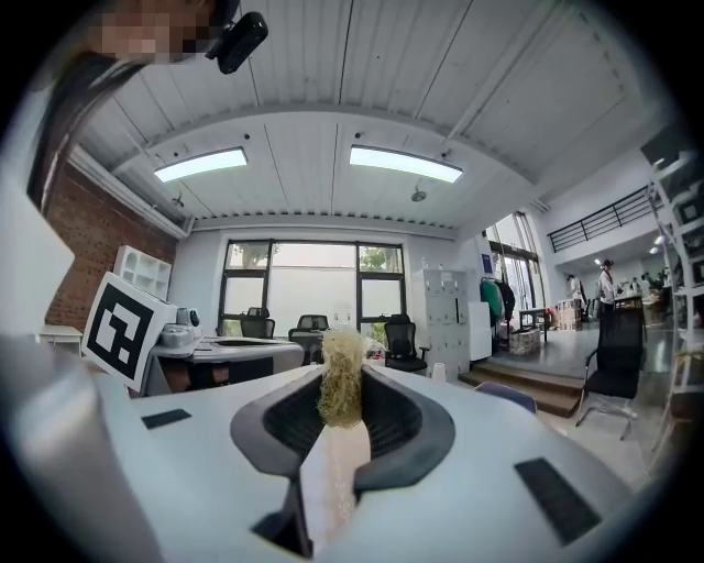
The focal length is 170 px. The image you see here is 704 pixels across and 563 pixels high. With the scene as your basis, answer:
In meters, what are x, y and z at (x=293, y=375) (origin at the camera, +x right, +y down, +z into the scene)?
(-0.031, 0.053, 0.087)

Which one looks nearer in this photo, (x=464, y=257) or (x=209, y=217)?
(x=209, y=217)

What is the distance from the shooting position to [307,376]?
8.6 cm

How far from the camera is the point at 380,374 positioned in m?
0.087

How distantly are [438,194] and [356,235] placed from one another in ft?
5.034

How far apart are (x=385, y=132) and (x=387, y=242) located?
2.110 m

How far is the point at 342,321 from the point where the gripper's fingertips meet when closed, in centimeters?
235.2

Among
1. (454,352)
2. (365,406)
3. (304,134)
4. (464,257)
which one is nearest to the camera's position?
(365,406)

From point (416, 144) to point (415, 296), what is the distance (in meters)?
2.178

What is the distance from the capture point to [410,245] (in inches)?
119.40

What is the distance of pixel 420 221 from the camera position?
2955 mm

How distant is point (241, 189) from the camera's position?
198.2cm

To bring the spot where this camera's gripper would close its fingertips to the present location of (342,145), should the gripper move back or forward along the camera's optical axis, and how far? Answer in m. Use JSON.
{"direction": "forward", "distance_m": 1.359}

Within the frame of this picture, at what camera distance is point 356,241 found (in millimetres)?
3173

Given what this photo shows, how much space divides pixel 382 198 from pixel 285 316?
2.527 m

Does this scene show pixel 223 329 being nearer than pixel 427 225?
Yes

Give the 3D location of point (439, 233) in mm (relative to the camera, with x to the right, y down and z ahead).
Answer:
(1875, -1038, 3048)

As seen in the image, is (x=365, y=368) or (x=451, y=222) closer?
(x=365, y=368)

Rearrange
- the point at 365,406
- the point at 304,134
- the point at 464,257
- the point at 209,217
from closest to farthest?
the point at 365,406 < the point at 304,134 < the point at 209,217 < the point at 464,257

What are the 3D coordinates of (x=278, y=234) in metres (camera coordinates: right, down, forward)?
(-1.256, -0.914, 2.849)

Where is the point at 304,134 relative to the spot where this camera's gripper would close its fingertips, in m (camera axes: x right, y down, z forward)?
(-0.428, -1.565, 1.200)

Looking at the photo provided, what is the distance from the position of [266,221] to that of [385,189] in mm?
2040

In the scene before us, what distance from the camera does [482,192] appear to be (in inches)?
76.16

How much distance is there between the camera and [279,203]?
2432mm

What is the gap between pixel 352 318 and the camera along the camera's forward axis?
2926mm

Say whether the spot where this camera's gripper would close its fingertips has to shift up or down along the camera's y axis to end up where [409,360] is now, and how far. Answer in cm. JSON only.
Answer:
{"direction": "down", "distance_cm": 105.8}

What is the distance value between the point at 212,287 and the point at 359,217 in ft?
9.398
